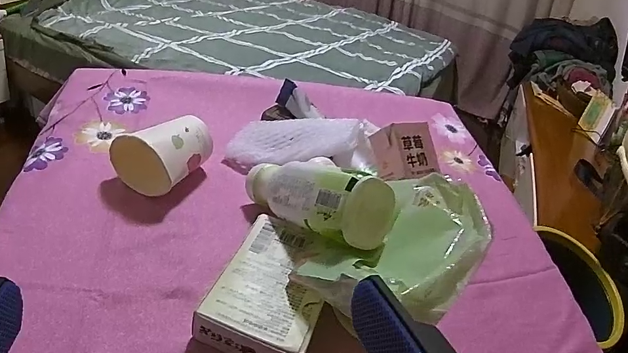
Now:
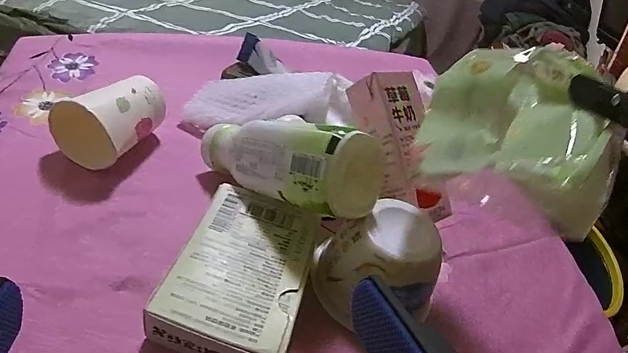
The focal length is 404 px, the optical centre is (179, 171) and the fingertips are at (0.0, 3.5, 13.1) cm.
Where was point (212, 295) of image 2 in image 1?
[249, 303]
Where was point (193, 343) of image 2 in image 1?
[232, 340]
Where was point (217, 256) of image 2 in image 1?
[255, 273]
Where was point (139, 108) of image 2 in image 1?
[191, 145]
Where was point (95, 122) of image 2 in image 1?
[154, 156]
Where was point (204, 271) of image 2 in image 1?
[243, 284]
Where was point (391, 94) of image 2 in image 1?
[407, 143]
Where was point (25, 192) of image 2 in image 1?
[87, 212]
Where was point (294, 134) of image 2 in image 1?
[322, 174]
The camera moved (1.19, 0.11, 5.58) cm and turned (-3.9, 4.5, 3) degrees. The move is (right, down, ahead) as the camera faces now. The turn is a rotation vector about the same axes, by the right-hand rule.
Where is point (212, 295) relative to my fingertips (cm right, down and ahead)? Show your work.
In image 1: (249, 303)
Lens distortion: too large to triangulate
Depth ≈ 21.1 cm
Right of the camera ≈ 1.8 cm
Down from the camera ≈ 6.7 cm
From the fingertips = (right, down, depth) − fingertips = (1.8, 6.7, 21.1) − (0.0, 3.5, 13.1) = (1.8, 3.2, 8.0) cm
Is that point where the fingertips would close? no
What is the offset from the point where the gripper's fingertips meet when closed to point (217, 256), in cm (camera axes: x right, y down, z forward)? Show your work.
In image 1: (255, 273)
Lens distortion: too large to triangulate
Depth ≈ 23.3 cm
Right of the camera = (x − centre x) × depth / focal length = (217 − 179) × 23.3 / 404 = 2.2 cm
Down from the camera = (y − centre y) × depth / focal length = (256 − 171) × 23.3 / 404 = 4.9 cm
From the fingertips = (right, down, depth) − fingertips = (2.2, 4.9, 23.3) − (0.0, 3.5, 13.1) = (2.2, 1.4, 10.2) cm
Is that point where the fingertips would close? no
